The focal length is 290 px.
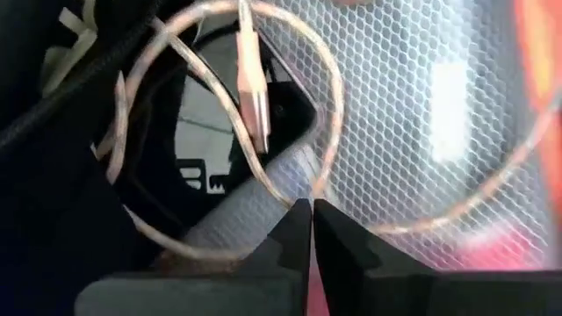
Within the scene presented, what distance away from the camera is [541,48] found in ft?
0.399

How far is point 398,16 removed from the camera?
122 millimetres

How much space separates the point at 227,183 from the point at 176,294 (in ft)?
0.310

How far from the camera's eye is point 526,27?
122mm

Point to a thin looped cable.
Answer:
(255, 96)

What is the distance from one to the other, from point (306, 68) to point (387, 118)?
42mm

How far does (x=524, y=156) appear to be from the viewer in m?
0.125

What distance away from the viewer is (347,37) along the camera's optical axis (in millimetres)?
122

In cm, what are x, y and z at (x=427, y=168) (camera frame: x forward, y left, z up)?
(12.8, -6.6, -0.4)

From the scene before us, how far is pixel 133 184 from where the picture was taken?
12.5 centimetres

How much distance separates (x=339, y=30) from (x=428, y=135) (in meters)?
0.061

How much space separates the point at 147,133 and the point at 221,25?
0.056 meters

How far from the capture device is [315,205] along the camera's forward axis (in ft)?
0.319

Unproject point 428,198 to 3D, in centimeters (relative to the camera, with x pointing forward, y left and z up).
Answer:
(12.9, -6.7, -1.8)

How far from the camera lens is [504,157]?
126 millimetres
